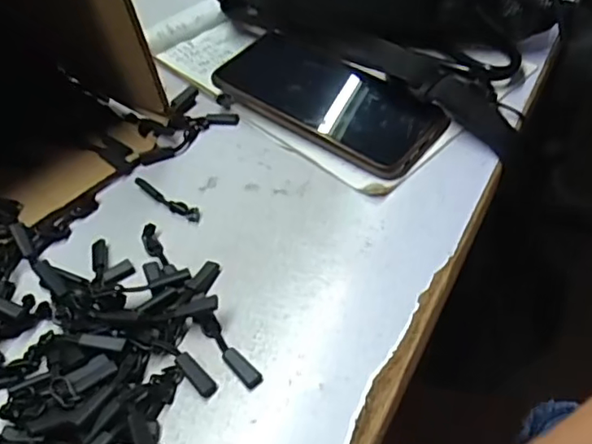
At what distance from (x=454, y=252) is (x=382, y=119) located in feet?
0.377

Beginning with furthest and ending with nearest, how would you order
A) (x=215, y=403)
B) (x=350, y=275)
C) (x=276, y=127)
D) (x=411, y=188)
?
(x=276, y=127) → (x=411, y=188) → (x=350, y=275) → (x=215, y=403)

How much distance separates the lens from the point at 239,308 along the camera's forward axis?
1.066 feet

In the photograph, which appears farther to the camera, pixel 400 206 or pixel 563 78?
pixel 563 78

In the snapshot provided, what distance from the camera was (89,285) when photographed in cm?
34.4

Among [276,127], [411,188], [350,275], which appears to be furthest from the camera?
[276,127]

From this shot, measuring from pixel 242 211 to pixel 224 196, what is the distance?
0.064 ft

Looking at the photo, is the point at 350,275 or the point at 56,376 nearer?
the point at 56,376

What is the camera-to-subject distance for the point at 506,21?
44.3 centimetres

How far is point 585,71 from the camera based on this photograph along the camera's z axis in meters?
0.415

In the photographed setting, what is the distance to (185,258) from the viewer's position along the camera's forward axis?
0.353 meters

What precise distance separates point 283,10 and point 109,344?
0.962 ft

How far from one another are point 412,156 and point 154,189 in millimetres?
173

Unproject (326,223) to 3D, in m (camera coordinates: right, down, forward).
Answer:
(0.019, 0.001, 0.361)

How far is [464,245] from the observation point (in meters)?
0.338

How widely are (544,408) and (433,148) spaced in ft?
0.762

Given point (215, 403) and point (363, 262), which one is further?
point (363, 262)

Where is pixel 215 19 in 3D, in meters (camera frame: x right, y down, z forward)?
(-0.070, -0.177, 0.510)

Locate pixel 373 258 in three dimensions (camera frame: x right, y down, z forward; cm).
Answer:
(4.6, 2.1, 34.0)

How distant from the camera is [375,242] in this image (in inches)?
13.63

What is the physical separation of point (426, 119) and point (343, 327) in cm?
16.8

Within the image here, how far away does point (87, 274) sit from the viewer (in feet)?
1.145

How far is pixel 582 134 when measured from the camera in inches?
17.45
